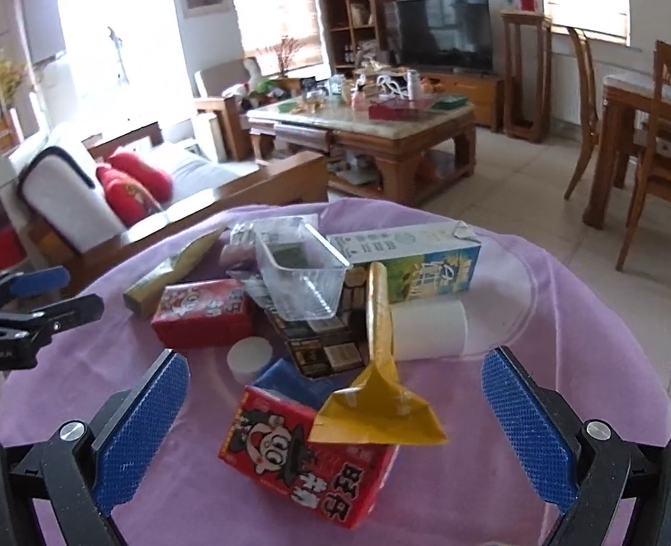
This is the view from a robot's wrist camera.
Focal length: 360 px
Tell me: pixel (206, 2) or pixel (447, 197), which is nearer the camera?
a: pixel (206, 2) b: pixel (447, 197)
b
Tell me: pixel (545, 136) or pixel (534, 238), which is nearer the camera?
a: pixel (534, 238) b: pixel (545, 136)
a
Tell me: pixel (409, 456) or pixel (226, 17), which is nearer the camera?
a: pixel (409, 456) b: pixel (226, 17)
a
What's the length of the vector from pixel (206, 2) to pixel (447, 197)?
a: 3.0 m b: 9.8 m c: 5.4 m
a
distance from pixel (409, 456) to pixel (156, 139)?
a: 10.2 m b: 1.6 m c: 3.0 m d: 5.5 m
c
